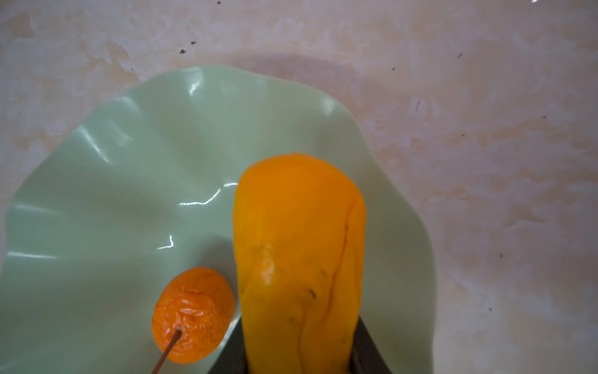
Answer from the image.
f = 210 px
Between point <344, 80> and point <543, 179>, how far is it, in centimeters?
15.5 centimeters
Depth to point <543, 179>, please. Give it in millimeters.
146 millimeters
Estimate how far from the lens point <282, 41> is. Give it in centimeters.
17.5 centimeters
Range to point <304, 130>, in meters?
0.115 meters
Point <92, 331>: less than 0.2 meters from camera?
yes
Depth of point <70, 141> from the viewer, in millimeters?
117 millimeters
